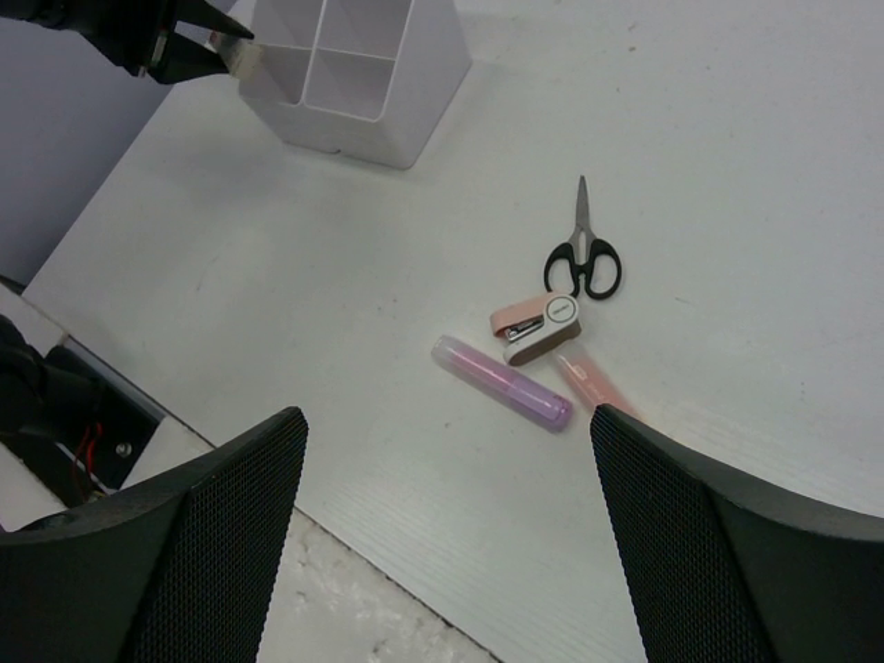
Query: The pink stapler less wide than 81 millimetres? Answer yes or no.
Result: Yes
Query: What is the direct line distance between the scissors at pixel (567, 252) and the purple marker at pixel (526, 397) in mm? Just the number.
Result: 124
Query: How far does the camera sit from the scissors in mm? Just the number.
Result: 429
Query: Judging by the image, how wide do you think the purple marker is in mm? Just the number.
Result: 27
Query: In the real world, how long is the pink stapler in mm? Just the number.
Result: 58
